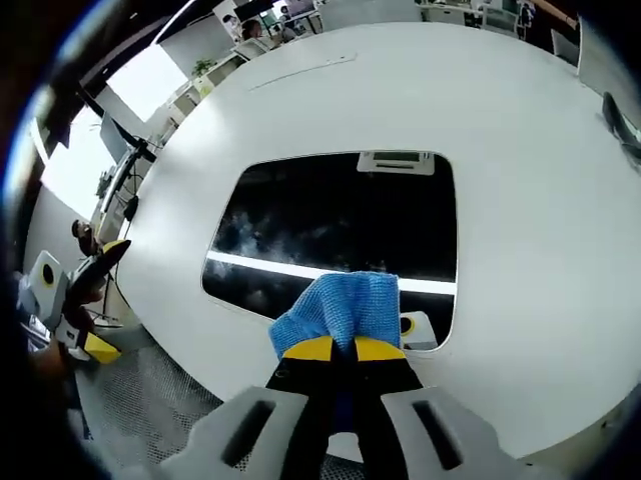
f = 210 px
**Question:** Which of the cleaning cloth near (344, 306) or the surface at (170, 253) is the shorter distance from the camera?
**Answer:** The cleaning cloth near (344, 306).

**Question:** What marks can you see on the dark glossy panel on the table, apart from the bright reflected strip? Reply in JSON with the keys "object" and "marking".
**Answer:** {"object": "dark glossy panel", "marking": "cloudy whitish smudges"}

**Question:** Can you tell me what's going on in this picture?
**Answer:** My gripper is holding a blue cloth over a smudged, shiny black panel with a small display, lying on a white table in an office.

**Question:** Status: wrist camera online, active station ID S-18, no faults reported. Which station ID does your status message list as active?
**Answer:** The active station ID is S-18.

